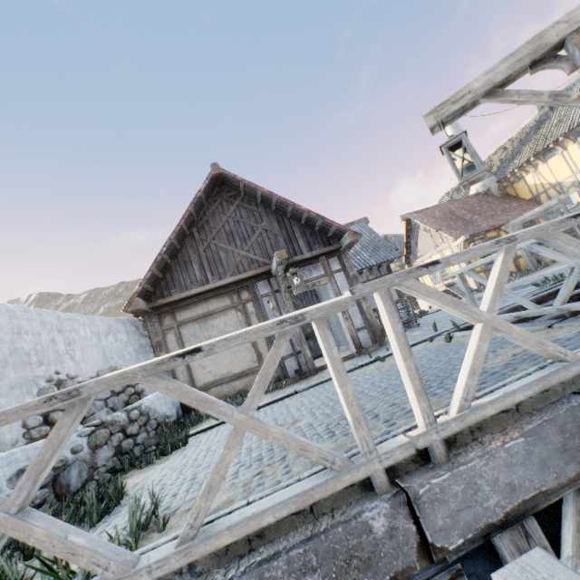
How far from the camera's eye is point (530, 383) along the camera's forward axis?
1.90 m

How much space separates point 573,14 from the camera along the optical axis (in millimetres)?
2752

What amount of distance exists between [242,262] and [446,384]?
5.88 meters

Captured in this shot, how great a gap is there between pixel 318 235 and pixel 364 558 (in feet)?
24.3

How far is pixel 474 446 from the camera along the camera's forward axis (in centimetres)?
181

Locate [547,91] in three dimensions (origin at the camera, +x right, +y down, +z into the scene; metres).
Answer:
(2.63, -2.02, 2.96)

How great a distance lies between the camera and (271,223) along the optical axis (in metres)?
8.20

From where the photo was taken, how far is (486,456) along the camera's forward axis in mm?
1705

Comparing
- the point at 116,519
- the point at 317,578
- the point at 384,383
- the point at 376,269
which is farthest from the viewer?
the point at 376,269

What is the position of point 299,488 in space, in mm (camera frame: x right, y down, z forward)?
(54, 1129, 1646)

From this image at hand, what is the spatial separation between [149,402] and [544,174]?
21735 mm

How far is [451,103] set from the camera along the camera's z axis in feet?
11.0

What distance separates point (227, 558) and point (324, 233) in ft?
24.6

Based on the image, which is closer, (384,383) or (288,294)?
(384,383)

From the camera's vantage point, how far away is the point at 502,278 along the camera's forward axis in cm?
207

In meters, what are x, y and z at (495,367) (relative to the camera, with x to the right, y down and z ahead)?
(2.18, 0.82, 3.07)

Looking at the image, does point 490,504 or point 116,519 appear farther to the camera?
point 116,519

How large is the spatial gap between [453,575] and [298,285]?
17.1 feet

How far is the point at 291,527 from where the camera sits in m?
1.65

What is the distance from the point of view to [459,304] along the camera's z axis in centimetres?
198

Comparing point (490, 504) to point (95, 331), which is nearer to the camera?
point (490, 504)

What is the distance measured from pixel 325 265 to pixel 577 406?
264 inches

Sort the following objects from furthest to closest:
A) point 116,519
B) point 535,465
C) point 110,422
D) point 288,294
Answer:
point 288,294
point 110,422
point 116,519
point 535,465
